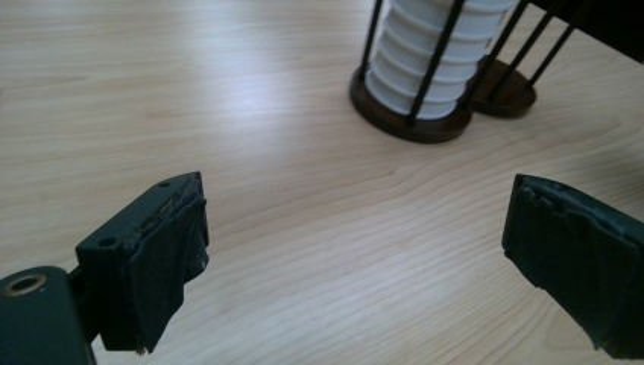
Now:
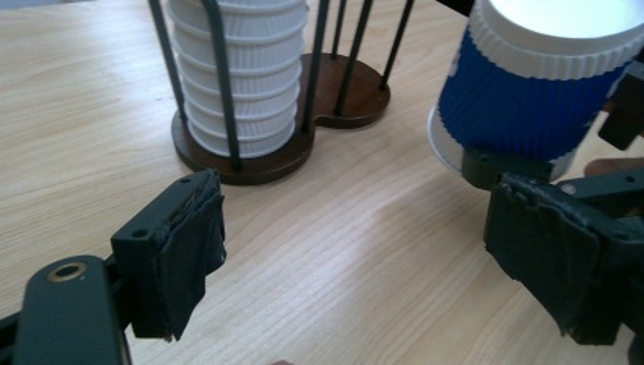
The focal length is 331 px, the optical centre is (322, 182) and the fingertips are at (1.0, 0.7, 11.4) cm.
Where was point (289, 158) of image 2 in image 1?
[453, 126]
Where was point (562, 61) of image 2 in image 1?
out of view
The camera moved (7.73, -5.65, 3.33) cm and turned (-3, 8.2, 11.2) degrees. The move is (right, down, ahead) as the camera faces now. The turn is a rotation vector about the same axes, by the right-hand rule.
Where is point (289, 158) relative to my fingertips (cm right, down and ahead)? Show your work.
Same point in image 1: (453, 126)
Lens distortion: small
With the camera's turn undone = (453, 126) rotated by (3, -8.2, -11.2) degrees = (388, 92)
Shift in x = 388 - 289 = 99 px
Pixels from centre = 388 - 322 = 66 px
Depth = (focal length * move right - pixels from centre * move ahead) / shift = (331 * 7.73 - 66 * 3.33) / 99 = (2558.63 - 219.78) / 99 = 2338.85 / 99 = 23.6 cm
Right of the camera = (x - centre x) * depth / focal length = (289 - 322) * 23.6 / 331 = -2.4 cm
Down from the camera = (y - centre y) * depth / focal length = (158 - 182) * 23.6 / 331 = -1.7 cm
Offset = (right, down, depth) - fingertips = (-2.4, -1.7, 23.6) - (1.0, 0.7, 11.4) = (-3.4, -2.4, 12.2) cm
Is that point where the fingertips would close? no
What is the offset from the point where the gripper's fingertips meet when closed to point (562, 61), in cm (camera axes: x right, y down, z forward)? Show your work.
Same point in image 1: out of view, so can't triangulate
Estimated depth ≈ 11.5 cm
Right of the camera ≈ 8.5 cm
Down from the camera ≈ -4.3 cm
Offset = (right, down, depth) - fingertips = (8.5, -4.3, 11.5) - (1.0, 0.7, 11.4) = (7.5, -5.0, 0.1) cm
Is that point where the fingertips would close? no
